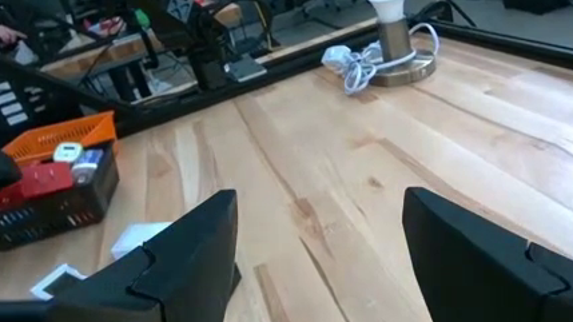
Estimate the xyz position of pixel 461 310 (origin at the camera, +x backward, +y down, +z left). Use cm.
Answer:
(-8.1, 2.7, -3.2)

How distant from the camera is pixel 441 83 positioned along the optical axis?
1.789ft

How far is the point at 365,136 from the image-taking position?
1.561 ft

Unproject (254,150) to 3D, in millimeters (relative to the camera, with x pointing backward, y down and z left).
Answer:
(-524, -13, 38)

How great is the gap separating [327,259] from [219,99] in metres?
0.44

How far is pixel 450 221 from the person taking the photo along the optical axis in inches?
3.33

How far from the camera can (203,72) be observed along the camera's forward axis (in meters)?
0.69

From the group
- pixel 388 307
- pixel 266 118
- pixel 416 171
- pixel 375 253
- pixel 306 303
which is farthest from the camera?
pixel 266 118

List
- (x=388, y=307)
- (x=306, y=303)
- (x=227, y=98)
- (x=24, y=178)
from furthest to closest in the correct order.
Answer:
1. (x=227, y=98)
2. (x=24, y=178)
3. (x=306, y=303)
4. (x=388, y=307)

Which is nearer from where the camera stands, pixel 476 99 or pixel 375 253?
pixel 375 253

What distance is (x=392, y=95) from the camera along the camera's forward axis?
0.55m

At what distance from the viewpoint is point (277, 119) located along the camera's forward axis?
1.915ft

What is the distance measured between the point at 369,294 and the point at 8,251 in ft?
1.29

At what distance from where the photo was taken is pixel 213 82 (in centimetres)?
70.3

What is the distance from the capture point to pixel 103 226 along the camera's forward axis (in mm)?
460

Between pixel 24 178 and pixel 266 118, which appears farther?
pixel 266 118

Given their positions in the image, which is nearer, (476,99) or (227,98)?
(476,99)

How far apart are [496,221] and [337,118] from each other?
25.8 centimetres

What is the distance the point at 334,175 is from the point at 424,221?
13.07 inches

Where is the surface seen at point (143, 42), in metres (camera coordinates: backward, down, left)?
(-1.586, -0.438, 0.526)

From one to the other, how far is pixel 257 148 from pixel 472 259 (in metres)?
0.46

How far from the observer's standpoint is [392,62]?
58.0cm

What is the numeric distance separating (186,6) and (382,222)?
456 millimetres
